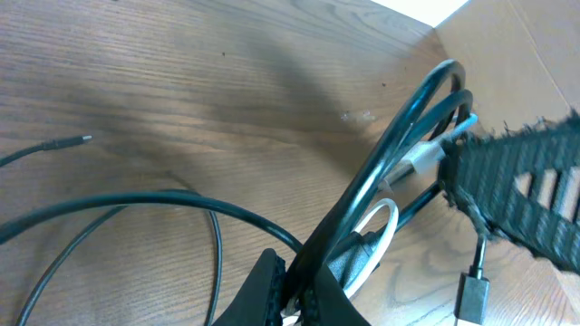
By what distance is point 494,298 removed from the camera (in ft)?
1.62

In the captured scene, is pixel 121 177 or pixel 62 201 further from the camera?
pixel 121 177

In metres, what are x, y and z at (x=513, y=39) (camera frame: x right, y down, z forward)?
(0.535, -0.300, 0.704)

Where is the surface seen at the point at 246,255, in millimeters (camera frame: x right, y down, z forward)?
(-43, 88, 280)

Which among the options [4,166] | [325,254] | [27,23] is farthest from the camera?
[27,23]

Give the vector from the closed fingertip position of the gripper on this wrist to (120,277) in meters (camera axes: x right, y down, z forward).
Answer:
(-0.128, 0.052, 0.124)

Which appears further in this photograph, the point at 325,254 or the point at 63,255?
the point at 63,255

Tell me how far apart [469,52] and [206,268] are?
2.806ft

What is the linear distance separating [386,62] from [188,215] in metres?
0.50

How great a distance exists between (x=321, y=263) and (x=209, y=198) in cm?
22.1

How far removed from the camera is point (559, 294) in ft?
2.13

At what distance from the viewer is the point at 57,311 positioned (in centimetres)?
19.3

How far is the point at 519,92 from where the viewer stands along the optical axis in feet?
2.31

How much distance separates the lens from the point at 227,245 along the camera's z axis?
27.4 cm

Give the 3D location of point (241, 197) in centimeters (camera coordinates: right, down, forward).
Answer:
(-5.2, 3.5, 30.0)

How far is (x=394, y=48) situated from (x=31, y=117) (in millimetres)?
629

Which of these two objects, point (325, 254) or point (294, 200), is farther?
point (294, 200)

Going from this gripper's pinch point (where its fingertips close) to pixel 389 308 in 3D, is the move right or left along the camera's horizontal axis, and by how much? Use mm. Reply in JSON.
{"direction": "right", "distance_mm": 119}

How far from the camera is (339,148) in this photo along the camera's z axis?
413mm

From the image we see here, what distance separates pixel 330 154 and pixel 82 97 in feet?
0.91

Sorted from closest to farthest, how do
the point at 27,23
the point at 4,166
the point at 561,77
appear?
the point at 4,166, the point at 27,23, the point at 561,77

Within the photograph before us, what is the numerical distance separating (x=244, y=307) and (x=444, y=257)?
1.584ft

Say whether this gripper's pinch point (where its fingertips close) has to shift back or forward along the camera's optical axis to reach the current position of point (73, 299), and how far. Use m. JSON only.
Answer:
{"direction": "forward", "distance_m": 0.104}

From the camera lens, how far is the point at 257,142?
33.7 cm

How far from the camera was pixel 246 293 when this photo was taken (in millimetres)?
66

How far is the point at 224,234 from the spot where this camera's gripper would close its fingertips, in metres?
0.19

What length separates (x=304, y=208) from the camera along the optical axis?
340 mm
